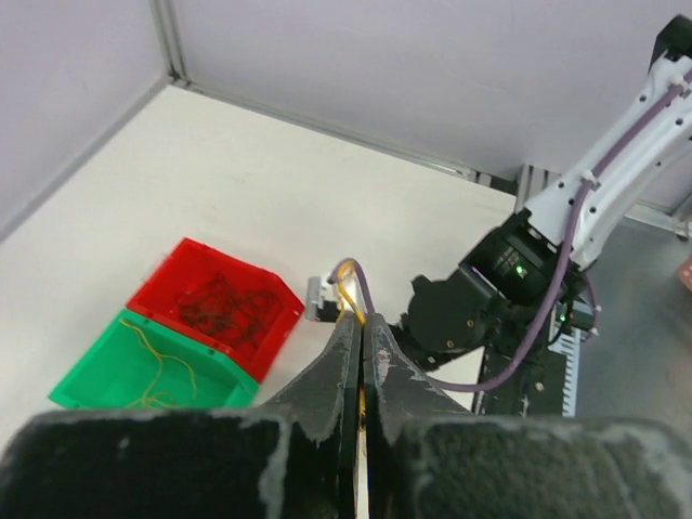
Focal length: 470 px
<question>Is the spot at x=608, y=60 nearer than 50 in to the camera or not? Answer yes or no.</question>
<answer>yes</answer>
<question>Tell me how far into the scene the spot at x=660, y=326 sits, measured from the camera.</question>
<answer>It's roughly 27.2 in from the lens.</answer>
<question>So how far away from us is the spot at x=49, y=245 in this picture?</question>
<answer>About 27.6 in from the camera.</answer>
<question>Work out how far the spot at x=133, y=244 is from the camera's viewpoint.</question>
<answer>Around 28.0 in.</answer>
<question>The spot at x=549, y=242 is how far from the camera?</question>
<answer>I'd say 15.7 in.</answer>
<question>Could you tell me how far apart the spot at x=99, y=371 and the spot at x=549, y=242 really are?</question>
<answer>~19.8 in</answer>
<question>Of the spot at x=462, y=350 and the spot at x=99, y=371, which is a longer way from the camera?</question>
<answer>I think the spot at x=99, y=371.</answer>
